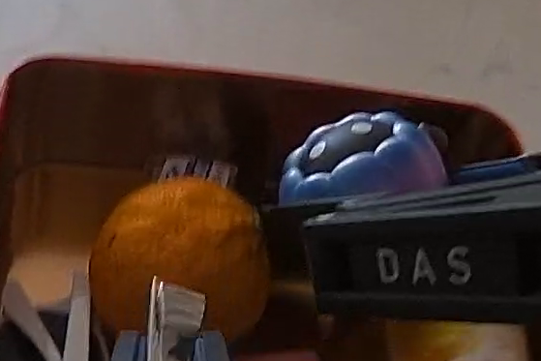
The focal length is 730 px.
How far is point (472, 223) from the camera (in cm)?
10.6
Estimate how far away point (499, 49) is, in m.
0.40
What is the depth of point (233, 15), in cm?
37.4
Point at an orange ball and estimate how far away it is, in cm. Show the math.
Location: (189, 231)
Opposite edges: (92, 249), (267, 263)
Apparent size = sqrt((267 - 92)^2 + (263 - 249)^2) = 176 px
Actual size ≈ 5.1 cm
Depth = focal length * actual size / apparent size = 730 * 5.1 / 176 = 21.2 cm
